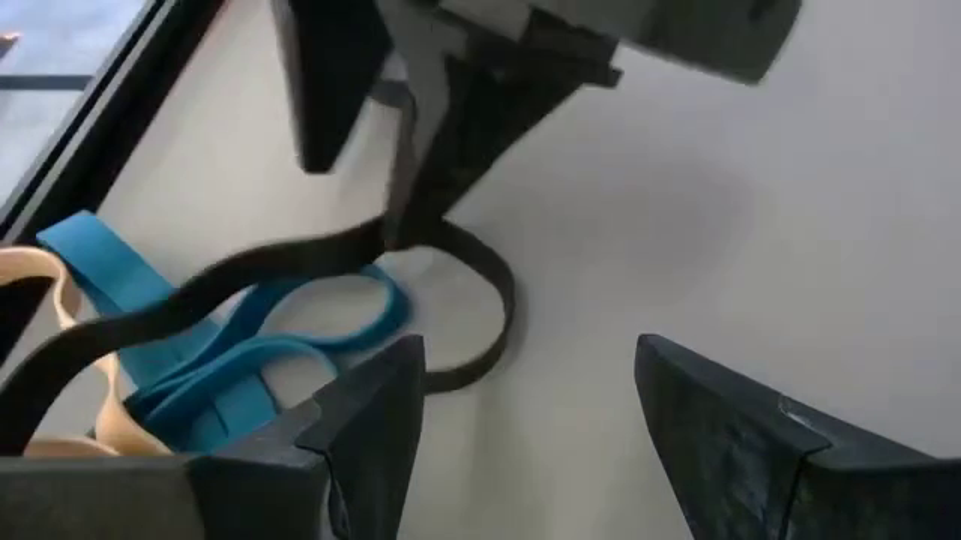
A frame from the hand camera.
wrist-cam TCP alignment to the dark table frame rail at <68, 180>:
Left: 0.19 m and up: 0.02 m.
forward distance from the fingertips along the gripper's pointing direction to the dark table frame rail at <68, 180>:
0.11 m.
